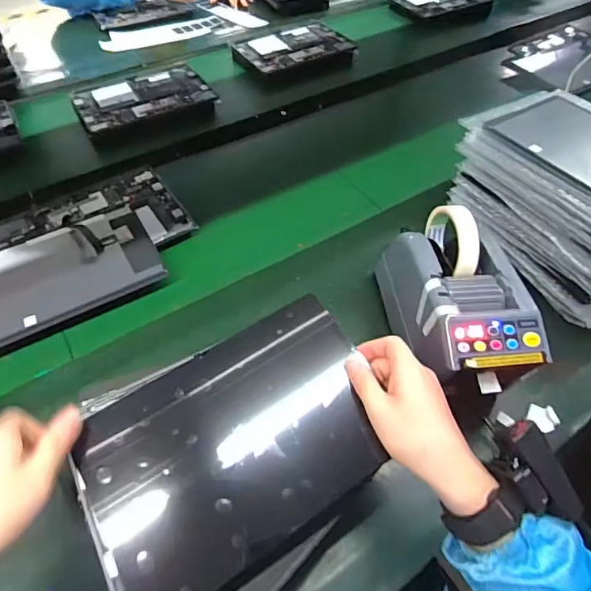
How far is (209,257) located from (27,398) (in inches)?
11.82

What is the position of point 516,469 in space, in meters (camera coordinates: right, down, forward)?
(0.167, 0.129, 0.366)

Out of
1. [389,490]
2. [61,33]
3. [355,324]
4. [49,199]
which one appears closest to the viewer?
[389,490]

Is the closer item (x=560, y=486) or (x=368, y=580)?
(x=560, y=486)

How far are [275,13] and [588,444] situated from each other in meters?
1.260

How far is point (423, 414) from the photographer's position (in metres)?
0.381

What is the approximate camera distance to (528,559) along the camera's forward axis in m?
0.353

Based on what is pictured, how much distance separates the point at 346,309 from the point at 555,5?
154.3 cm

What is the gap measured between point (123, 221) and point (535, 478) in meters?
0.586

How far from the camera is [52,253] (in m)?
0.648

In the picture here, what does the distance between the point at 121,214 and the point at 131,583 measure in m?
0.489

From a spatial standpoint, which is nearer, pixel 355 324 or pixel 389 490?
pixel 389 490

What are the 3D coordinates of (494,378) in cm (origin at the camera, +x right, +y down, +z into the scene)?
(20.2, 8.1, 48.3)

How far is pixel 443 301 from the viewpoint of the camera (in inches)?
19.00

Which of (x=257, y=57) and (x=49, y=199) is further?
(x=257, y=57)

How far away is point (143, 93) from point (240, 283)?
1.701 ft

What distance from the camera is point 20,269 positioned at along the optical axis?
622 millimetres

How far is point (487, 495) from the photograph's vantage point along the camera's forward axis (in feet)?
1.182

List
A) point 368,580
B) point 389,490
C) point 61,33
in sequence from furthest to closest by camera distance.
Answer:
1. point 61,33
2. point 389,490
3. point 368,580

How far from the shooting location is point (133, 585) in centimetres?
34.8

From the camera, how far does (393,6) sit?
122.9 centimetres

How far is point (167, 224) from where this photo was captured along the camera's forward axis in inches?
26.74

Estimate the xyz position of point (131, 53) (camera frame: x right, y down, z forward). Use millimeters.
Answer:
(-391, -581, 1048)
